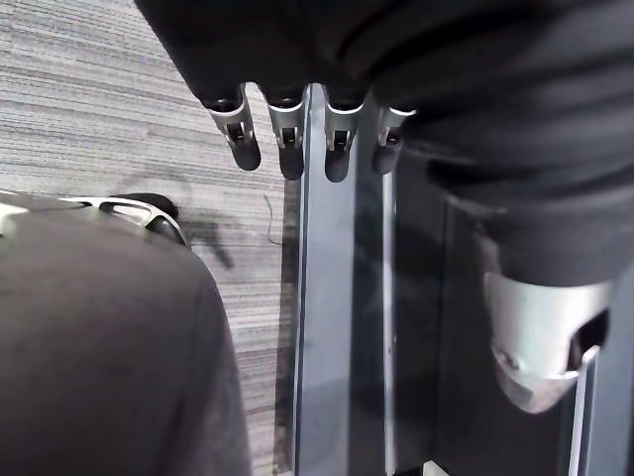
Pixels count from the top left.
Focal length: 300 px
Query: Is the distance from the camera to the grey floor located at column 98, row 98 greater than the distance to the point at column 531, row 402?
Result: Yes.
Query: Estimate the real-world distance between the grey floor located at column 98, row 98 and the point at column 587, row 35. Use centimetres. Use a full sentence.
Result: The actual distance between the grey floor located at column 98, row 98 and the point at column 587, row 35 is close to 67.3 centimetres.
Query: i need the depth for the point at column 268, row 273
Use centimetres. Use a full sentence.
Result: The picture puts the point at column 268, row 273 at a depth of 64.8 centimetres.
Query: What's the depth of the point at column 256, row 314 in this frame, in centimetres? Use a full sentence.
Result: The point at column 256, row 314 is at a depth of 64.3 centimetres.
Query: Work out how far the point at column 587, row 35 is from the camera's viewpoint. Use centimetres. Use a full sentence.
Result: The picture puts the point at column 587, row 35 at a depth of 4.2 centimetres.
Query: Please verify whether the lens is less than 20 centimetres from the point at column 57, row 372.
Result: Yes.
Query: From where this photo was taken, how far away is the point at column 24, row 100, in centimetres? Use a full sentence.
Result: The camera sees the point at column 24, row 100 at a depth of 47.2 centimetres.
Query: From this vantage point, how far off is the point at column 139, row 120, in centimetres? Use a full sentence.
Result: Seen from the camera, the point at column 139, row 120 lies at a depth of 54.0 centimetres.
